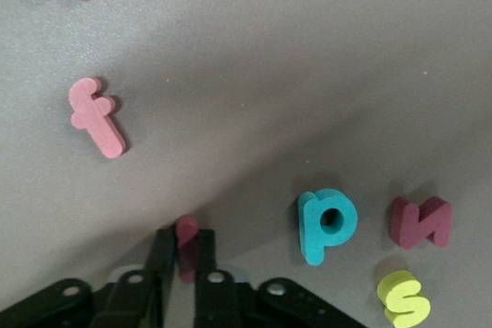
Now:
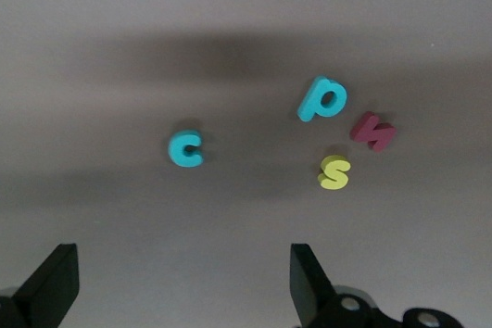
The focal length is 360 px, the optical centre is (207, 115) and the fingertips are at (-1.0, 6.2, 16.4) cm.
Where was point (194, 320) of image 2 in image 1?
out of view
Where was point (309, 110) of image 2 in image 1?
[314, 248]
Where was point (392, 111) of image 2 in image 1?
[428, 181]
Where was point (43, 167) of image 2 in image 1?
out of view
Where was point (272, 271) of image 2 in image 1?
out of view
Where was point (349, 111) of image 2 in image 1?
[370, 213]
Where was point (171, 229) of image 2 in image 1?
out of view
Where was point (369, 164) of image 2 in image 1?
[445, 262]
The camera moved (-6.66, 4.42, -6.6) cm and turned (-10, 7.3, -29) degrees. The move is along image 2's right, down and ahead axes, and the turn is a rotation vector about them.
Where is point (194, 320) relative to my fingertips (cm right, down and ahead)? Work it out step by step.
Same point in image 1: out of view, so can't triangulate
Depth by eye ≈ 30.7 cm
Right of the camera = (x - centre x) * depth / focal length = (194 - 207) * 30.7 / 360 = -1.1 cm
Down from the camera = (y - centre y) * depth / focal length = (320 - 115) * 30.7 / 360 = 17.5 cm
From the fingertips = (right, down, depth) - fingertips = (-1.1, 17.5, 30.7) - (-1.0, 6.2, 16.4) = (-0.1, 11.3, 14.3) cm
Would the fingertips close on that exact spot? no
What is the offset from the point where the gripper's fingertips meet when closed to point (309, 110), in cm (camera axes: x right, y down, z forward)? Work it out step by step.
Same point in image 1: (314, 248)
Lens distortion: small
With the camera's turn undone = (314, 248) rotated by (10, -7.3, 29) degrees = (206, 202)
Parallax in x = 206 - 309 = -103 px
Pixels from centre = 206 - 207 = -1 px
Depth = (focal length * move right - pixels from centre * move ahead) / parallax = (360 * (-6.66) - (-1) * (-6.6)) / (-103) = (-2397.6 - 6.6) / (-103) = -2404.2 / (-103) = 23.3 cm
Right of the camera = (x - centre x) * depth / focal length = (309 - 207) * 23.3 / 360 = 6.6 cm
Down from the camera = (y - centre y) * depth / focal length = (110 - 115) * 23.3 / 360 = -0.3 cm
From the fingertips = (right, down, depth) - fingertips = (6.6, -0.3, 23.3) - (-1.0, 6.2, 16.4) = (7.6, -6.5, 6.9) cm
Would the fingertips close on that exact spot? no
